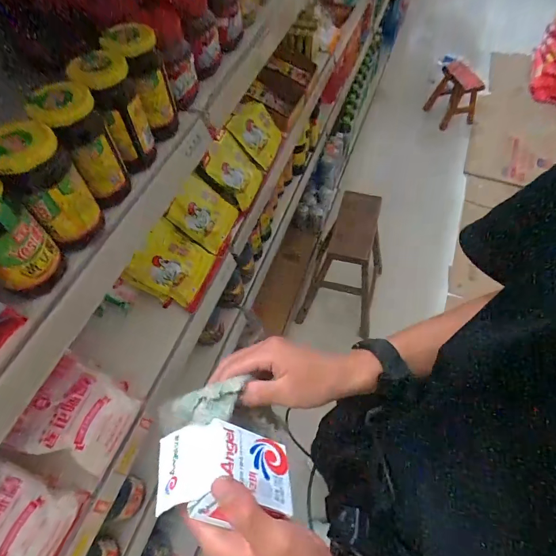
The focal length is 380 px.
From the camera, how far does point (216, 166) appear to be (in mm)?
867

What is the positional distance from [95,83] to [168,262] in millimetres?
410

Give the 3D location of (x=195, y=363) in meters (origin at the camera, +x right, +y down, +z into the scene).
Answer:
(-0.250, 0.258, 1.137)

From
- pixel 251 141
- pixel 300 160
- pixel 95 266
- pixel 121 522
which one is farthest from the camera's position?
pixel 300 160

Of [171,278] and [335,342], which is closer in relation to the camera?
[171,278]

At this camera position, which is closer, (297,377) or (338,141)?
(297,377)

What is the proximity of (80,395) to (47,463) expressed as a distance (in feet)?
0.34

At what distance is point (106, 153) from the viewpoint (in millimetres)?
419

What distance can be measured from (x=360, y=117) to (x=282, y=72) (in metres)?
1.03

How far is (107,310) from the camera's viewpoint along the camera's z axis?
2.483 ft

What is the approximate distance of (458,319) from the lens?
1.306 ft

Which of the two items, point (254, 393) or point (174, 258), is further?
point (174, 258)

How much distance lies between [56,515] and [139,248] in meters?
0.45

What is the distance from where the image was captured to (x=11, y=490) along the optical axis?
548mm

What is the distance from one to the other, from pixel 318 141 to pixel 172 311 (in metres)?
1.09

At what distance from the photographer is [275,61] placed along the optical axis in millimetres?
1114

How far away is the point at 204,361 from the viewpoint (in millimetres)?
1141

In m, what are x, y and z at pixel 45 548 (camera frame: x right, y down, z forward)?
(-0.337, 0.392, 0.545)

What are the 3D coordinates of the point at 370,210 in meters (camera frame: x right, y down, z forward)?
(0.353, -0.256, 1.438)

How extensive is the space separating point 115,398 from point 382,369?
0.48 m

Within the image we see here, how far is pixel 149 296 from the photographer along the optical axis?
2.510 feet

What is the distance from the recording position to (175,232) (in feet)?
2.62

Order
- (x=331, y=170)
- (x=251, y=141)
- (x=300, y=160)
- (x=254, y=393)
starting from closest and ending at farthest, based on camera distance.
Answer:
(x=254, y=393) → (x=251, y=141) → (x=300, y=160) → (x=331, y=170)
